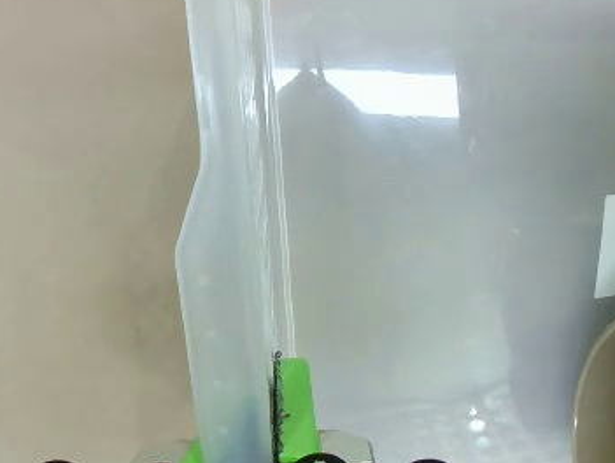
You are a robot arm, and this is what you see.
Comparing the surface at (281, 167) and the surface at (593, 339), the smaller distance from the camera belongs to the surface at (281, 167).
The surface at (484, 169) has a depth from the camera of nineteen centimetres.
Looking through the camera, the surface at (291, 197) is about nineteen centimetres away.
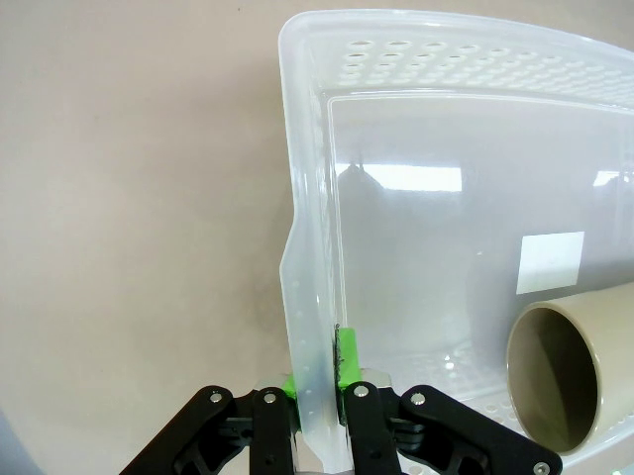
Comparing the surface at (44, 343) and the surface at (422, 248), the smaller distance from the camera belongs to the surface at (422, 248).
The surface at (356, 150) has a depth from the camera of seventeen centimetres.
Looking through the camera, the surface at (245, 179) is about eighteen centimetres away.
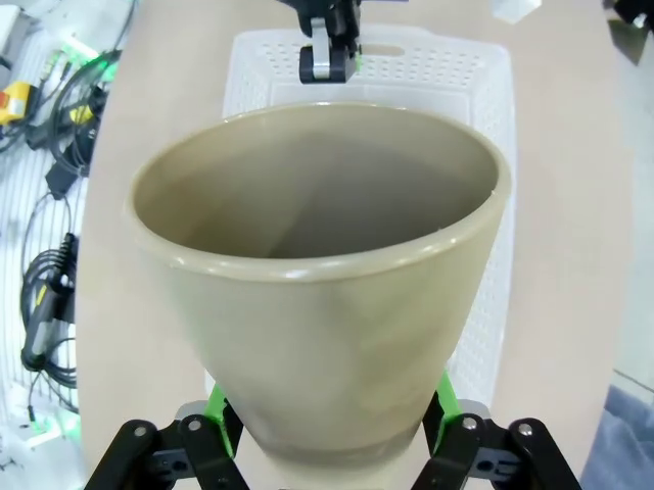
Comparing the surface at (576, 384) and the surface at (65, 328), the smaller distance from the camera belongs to the surface at (576, 384).
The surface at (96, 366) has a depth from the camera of thirty-five centimetres.
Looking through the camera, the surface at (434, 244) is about six centimetres away.
